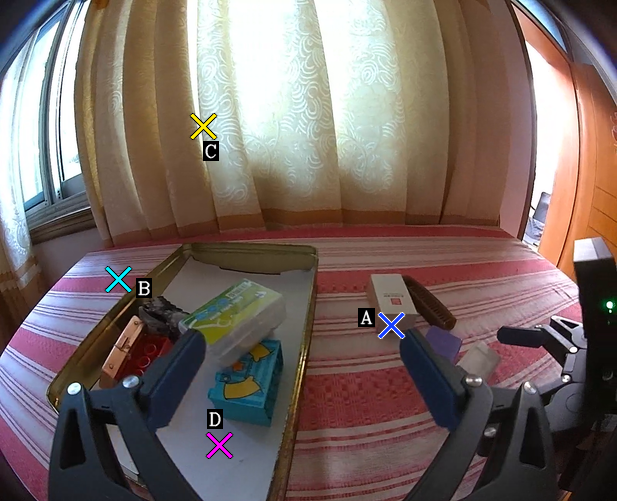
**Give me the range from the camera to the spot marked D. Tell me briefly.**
Roughly 12.2 cm.

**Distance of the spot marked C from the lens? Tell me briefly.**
Somewhere near 33.6 cm.

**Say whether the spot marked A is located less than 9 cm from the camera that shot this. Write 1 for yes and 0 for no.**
0

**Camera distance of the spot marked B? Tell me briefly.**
31.8 cm, roughly.

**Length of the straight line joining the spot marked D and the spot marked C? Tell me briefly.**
I get 44.0 cm.

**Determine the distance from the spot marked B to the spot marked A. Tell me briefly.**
Roughly 42.2 cm.

